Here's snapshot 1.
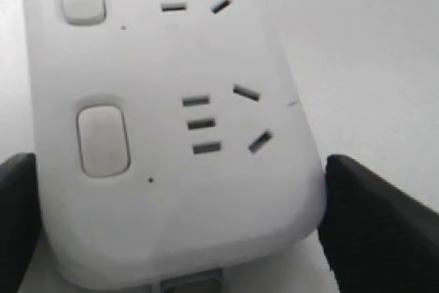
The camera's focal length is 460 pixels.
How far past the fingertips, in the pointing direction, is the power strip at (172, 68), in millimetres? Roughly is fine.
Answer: 14 millimetres
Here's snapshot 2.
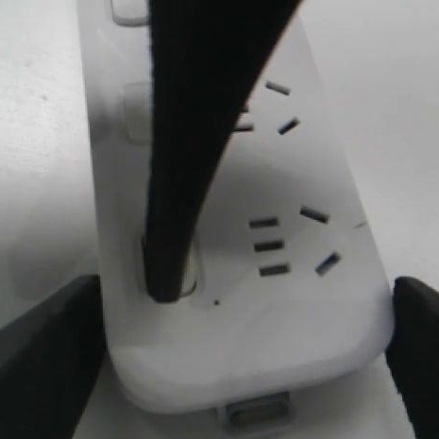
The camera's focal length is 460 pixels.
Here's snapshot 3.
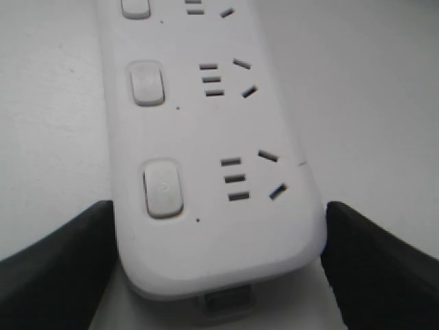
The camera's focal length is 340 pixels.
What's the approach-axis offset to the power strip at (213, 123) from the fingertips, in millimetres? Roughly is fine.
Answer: 19 millimetres
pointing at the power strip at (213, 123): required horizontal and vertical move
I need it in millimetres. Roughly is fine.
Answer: 3 millimetres to the left; 37 millimetres up
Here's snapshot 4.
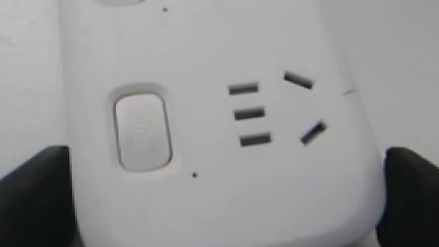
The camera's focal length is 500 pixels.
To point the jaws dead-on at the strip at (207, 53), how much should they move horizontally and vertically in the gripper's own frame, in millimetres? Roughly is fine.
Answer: 6 millimetres to the left; 33 millimetres up
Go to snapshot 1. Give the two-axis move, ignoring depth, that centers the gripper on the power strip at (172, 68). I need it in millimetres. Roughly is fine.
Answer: 3 millimetres to the left; 33 millimetres up
